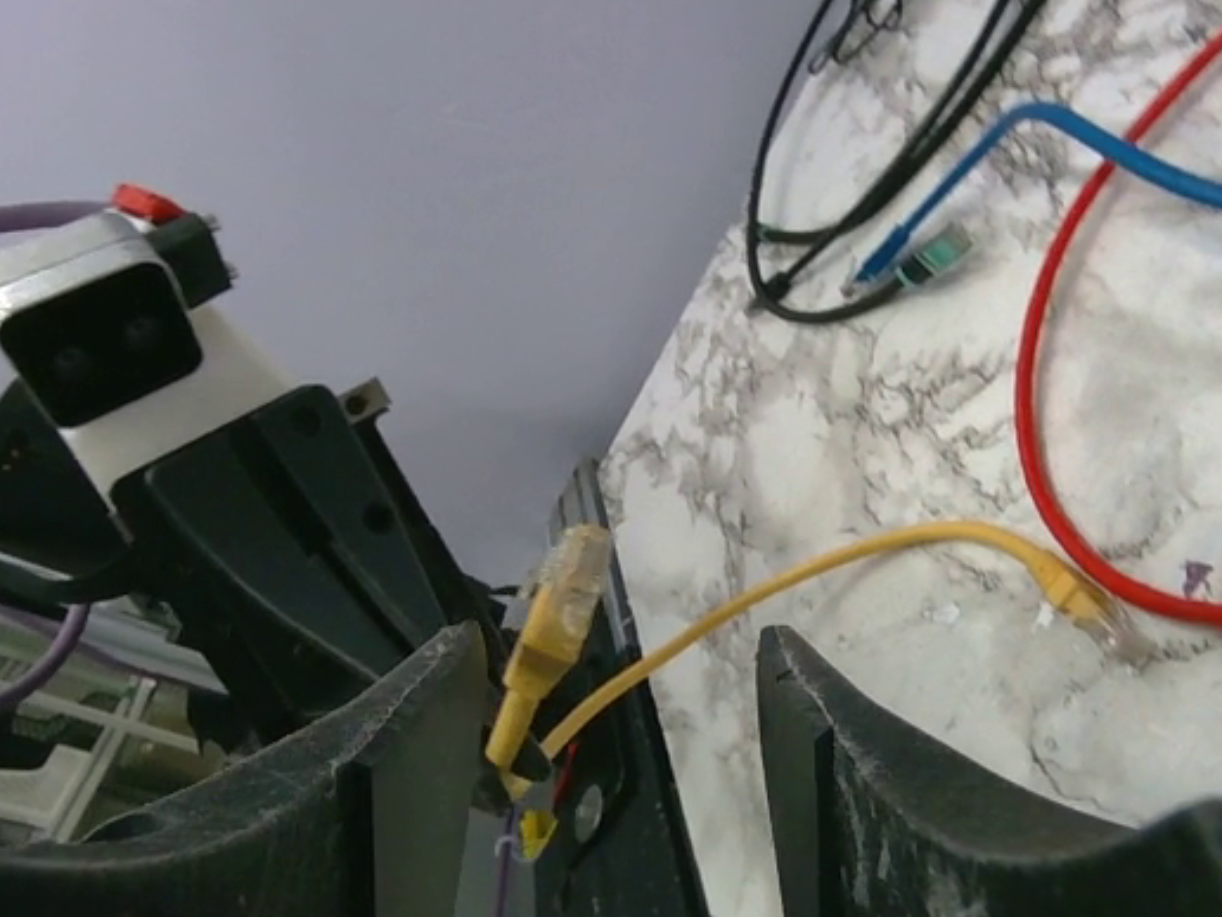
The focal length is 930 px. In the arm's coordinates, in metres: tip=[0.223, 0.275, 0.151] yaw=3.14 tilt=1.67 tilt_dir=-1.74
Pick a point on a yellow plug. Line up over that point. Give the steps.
Yellow plug: pixel (569, 586)
Spot straight below the gripper: (1198, 883)
Offset right in the picture ≈ 0.000 m
Offset up in the picture ≈ 0.009 m
Picture right, in the arm's axes = (cos(yaw), sin(yaw)) = (cos(3.14), sin(3.14)) = (-1.000, 0.002)
Picture up, in the arm's axes = (-sin(yaw), cos(yaw)) = (-0.002, -1.000)
Move = offset right × picture right + offset up × picture up = 0.000 × (-1.000, 0.002) + 0.009 × (-0.002, -1.000) = (0.000, -0.009) m
Goal = tip + move = (0.223, 0.275) + (0.000, -0.009) = (0.223, 0.266) m
Length of the move = √(0.000² + (-0.009)²) = 0.009 m
Already lined up (within 0.02 m)? 0.009 < 0.02, so yes
